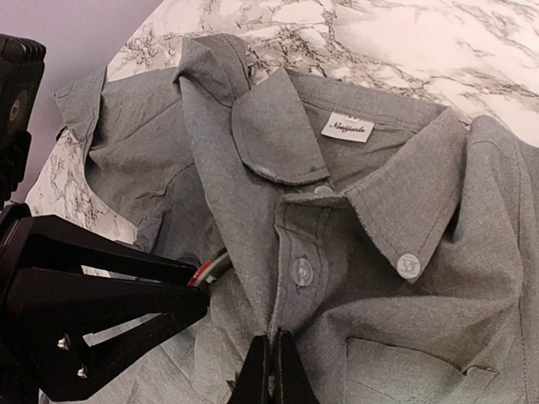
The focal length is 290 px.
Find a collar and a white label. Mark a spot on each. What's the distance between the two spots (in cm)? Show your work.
Collar: at (405, 204), depth ≈ 13.3 cm
White label: at (341, 126), depth ≈ 19.3 cm
Difference across the image ≈ 5.5 cm
Depth difference = 19.3 − 13.3 = 6.0 cm
Straight-line distance = √(difference across the image² + depth difference²) = √(5.5² + 6.0²) = 8.1 cm
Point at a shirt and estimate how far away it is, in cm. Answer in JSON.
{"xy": [386, 248], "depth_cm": 12.5}
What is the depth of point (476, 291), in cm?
11.8
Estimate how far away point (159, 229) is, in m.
0.232
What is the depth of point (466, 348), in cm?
11.2
